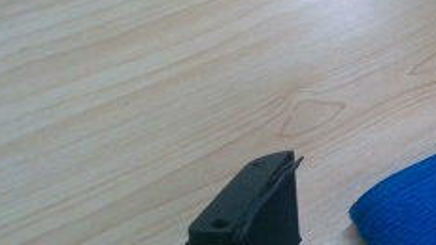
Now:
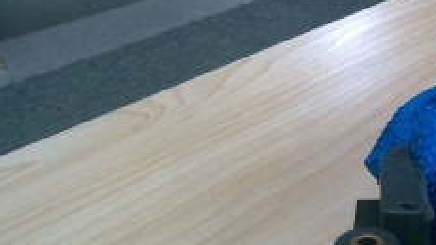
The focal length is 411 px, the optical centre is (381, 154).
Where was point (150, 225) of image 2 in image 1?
[133, 32]
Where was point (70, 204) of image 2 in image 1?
[29, 2]
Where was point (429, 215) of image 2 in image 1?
on the gripper
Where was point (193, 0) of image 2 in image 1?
out of view
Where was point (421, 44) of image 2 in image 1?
out of view
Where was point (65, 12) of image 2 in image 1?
out of view
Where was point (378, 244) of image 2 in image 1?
on the gripper
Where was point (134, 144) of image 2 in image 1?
out of view
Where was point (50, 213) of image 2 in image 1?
[1, 9]
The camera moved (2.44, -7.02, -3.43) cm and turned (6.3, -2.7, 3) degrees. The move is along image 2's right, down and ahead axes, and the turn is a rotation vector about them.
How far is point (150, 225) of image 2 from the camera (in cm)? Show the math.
Same point in image 1: (133, 32)
Lens distortion: small
With the camera's turn undone = (133, 32) rotated by (-6.3, 2.7, -3) degrees = (160, 94)
Shift in y = 94 − 225 = -131 px
Pixels from centre = 94 − 154 = -60 px
Depth = (focal length × move down − pixels from centre × move ahead) ÷ shift = (411 × (-7.02) − (-60) × (-3.43)) ÷ (-131) = (-2885.22 − 205.8) ÷ (-131) = -3091.02 ÷ (-131) = 23.6 cm
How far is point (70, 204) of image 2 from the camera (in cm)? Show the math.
Same point in image 1: (29, 2)
Lens distortion: small
With the camera's turn undone = (29, 2) rotated by (-6.3, 2.7, -3) degrees = (65, 73)
Shift in y = 73 − 204 = -131 px
Pixels from centre = 73 − 154 = -81 px
Depth = (focal length × move down − pixels from centre × move ahead) ÷ shift = (411 × (-7.02) − (-81) × (-3.43)) ÷ (-131) = (-2885.22 − 277.83) ÷ (-131) = -3163.05 ÷ (-131) = 24.1 cm
